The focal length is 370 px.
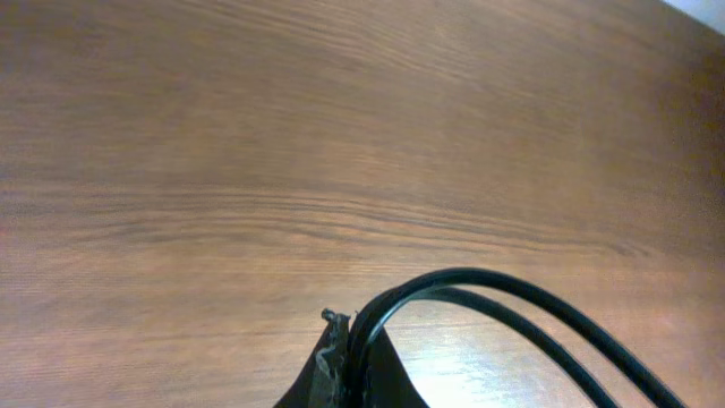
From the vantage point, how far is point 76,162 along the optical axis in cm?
22.8

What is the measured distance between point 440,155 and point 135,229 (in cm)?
25.9

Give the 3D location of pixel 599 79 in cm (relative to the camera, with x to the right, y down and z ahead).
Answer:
(32.0, -16.9, 49.3)

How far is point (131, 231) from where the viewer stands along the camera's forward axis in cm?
23.6

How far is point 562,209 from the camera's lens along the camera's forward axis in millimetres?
421

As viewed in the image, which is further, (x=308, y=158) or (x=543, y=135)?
(x=543, y=135)

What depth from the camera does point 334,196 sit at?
30.1cm

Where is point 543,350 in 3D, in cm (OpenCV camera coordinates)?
(18.6, 15.1, 37.7)

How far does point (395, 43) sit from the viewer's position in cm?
35.0

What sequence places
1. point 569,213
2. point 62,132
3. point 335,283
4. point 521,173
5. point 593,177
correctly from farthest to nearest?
point 593,177
point 569,213
point 521,173
point 335,283
point 62,132

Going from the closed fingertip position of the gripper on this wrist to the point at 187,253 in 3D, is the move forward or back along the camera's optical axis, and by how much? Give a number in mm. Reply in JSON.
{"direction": "forward", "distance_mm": 153}

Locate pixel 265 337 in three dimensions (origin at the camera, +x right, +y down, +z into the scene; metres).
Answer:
(-0.070, 0.095, 0.262)

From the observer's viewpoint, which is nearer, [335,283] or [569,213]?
[335,283]

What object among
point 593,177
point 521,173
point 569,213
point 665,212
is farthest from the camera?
point 665,212

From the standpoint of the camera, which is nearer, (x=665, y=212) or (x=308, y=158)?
(x=308, y=158)

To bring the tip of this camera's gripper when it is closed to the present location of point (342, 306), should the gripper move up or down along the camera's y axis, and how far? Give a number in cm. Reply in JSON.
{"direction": "down", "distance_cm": 4.7}

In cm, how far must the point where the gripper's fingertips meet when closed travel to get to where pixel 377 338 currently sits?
1.8

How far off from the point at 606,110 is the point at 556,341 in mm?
315

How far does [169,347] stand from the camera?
0.235 metres

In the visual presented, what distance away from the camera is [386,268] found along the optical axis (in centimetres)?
31.2

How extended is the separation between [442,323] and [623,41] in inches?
20.09

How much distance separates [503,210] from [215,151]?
11.02 inches

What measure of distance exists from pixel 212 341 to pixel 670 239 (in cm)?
59.9

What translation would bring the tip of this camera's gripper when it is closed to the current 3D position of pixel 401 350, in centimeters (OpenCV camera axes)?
(3.3, 8.9, 21.2)

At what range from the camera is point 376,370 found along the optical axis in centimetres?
6.6

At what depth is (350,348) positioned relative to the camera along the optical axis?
0.075 m

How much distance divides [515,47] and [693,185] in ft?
1.292
